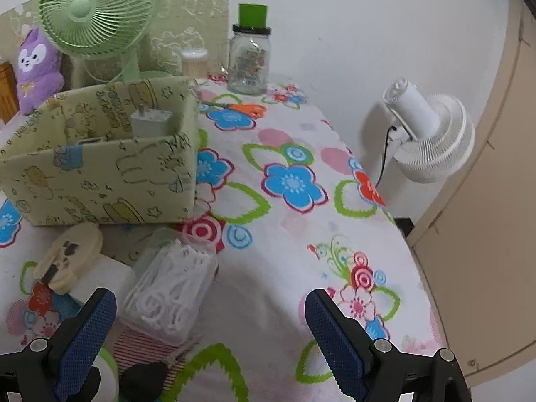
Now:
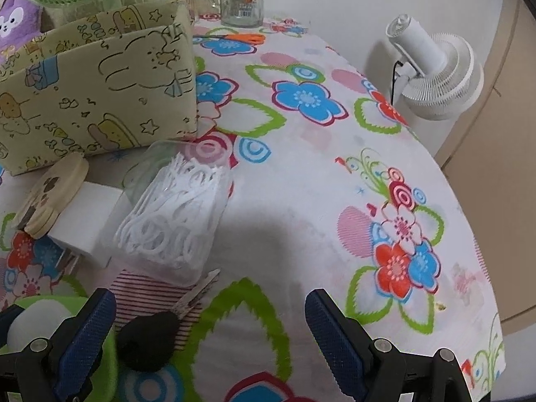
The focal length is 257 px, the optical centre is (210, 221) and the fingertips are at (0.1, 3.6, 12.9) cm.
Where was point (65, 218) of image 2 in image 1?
[83, 282]
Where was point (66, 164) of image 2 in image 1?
[84, 234]
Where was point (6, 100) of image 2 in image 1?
[35, 171]
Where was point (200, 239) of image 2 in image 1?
[188, 311]
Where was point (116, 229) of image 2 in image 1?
[125, 296]
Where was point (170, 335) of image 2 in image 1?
[160, 378]
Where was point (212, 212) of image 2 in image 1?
[199, 291]
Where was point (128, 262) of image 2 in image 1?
[132, 323]
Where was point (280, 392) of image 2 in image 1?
out of view
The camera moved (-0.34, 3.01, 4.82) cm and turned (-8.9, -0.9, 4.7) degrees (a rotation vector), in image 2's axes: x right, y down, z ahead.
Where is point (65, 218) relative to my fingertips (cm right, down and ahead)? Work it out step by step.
Match in image 1: (83, 282)
Lens distortion: too large to triangulate
Depth by eye: about 14.4 cm
Right of the camera: about -9.2 cm
Down from the camera: about -0.2 cm
From the fingertips = (right, down, depth) - fingertips = (-9.2, -0.2, 14.4) - (0.1, 3.6, 12.9) = (-9.3, -3.8, 1.5) cm
If I closed now, would that point be between the fingertips? no
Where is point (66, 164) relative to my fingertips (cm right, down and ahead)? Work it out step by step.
Match in image 1: (84, 234)
Lens distortion: too large to triangulate
Depth by eye: about 17.0 cm
Right of the camera: about -10.9 cm
Down from the camera: about -4.4 cm
From the fingertips = (right, down, depth) - fingertips = (-10.9, -4.4, 17.0) - (0.1, 3.6, 12.9) = (-11.0, -8.0, 4.1) cm
If I closed now, would that point be between the fingertips? no
